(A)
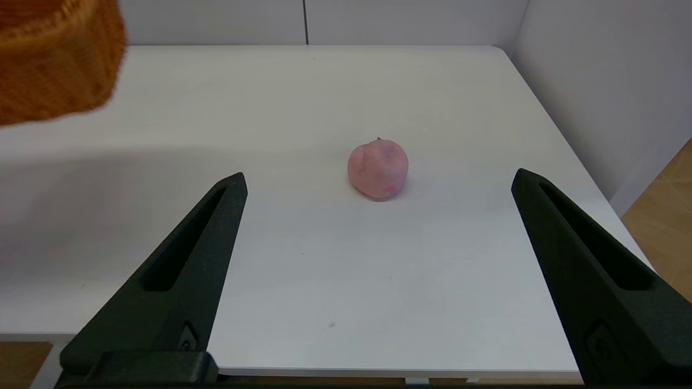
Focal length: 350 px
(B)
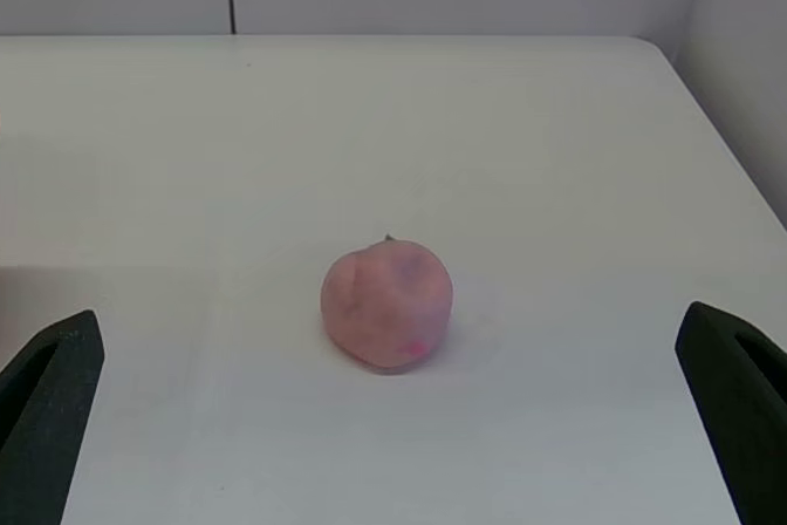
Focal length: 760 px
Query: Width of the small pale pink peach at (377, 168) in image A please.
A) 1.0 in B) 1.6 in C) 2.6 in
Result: C)
